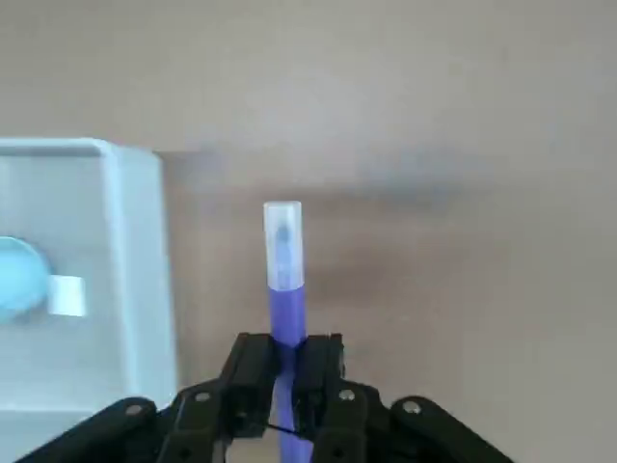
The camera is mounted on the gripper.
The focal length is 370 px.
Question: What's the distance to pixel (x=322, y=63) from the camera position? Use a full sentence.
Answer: The camera's distance to pixel (x=322, y=63) comes out to 34.2 cm.

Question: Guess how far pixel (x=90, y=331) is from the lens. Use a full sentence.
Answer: In this image, the depth of pixel (x=90, y=331) is roughly 40.8 cm.

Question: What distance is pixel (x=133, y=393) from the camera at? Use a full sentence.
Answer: The distance between the lens and pixel (x=133, y=393) is 31.4 cm.

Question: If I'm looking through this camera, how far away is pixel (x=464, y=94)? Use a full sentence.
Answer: The camera sees pixel (x=464, y=94) at a depth of 34.3 cm.

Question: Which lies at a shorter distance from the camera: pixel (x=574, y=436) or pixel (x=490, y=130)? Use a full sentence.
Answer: For pixel (x=574, y=436) versus pixel (x=490, y=130), closer to the camera is pixel (x=490, y=130).

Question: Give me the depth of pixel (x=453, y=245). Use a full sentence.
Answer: The estimated depth of pixel (x=453, y=245) from the camera is 37.4 cm.

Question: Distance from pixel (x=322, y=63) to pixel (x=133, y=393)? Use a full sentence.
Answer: Pixel (x=133, y=393) and pixel (x=322, y=63) sit about 33.5 cm from each other.

